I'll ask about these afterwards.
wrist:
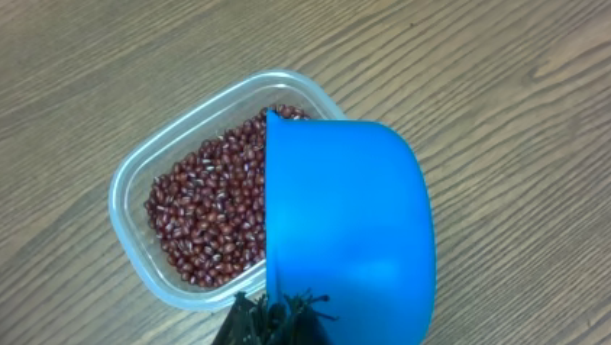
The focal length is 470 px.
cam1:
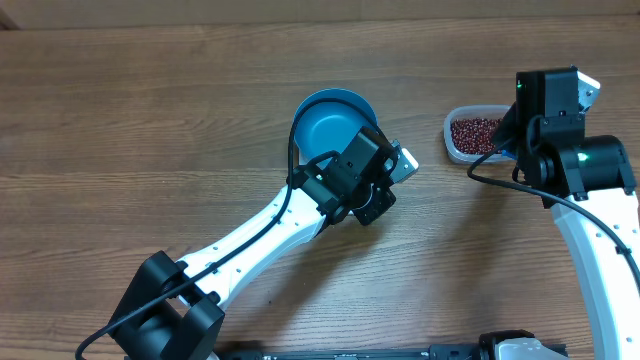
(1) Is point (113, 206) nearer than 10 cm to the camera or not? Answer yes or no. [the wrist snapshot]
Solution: no
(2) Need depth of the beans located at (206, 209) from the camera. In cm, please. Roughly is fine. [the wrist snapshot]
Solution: about 31 cm
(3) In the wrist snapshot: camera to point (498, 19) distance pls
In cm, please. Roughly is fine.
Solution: about 40 cm
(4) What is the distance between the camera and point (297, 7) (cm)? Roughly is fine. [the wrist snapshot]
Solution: about 41 cm
